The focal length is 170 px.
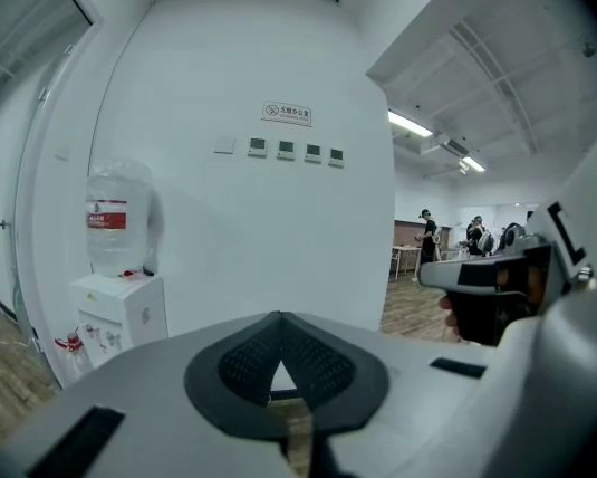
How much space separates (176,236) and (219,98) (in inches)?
27.55

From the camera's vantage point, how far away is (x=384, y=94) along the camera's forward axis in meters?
0.866

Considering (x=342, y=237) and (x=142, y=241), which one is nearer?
(x=142, y=241)

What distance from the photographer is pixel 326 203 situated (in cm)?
80.5

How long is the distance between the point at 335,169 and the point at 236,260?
2.138ft

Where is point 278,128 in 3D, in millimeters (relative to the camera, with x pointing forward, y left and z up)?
(709, 87, 526)

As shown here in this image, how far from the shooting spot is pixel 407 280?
3.746 meters

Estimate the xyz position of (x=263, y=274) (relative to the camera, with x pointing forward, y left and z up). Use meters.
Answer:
(0.752, 0.156, -0.163)

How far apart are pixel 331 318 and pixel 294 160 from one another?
837mm

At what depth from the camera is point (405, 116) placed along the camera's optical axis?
7.318 ft

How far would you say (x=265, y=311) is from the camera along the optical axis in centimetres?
76.9

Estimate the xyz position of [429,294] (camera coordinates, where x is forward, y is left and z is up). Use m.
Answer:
(2.874, -2.583, -1.099)

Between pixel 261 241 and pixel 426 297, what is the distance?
3.414 metres

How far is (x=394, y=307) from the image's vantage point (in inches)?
94.58

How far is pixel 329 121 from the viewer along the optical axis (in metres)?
0.775

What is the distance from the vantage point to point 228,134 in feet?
2.131

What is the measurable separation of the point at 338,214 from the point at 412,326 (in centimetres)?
202.8

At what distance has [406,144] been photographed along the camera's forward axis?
310.6cm

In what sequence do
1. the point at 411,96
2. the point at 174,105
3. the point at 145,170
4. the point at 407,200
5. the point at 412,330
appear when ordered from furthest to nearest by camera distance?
the point at 407,200 → the point at 411,96 → the point at 412,330 → the point at 174,105 → the point at 145,170

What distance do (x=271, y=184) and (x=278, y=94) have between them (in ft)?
1.635

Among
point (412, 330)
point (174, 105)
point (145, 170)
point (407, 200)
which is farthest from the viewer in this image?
point (407, 200)

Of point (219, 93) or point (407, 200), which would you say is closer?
point (219, 93)

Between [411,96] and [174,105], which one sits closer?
[174,105]
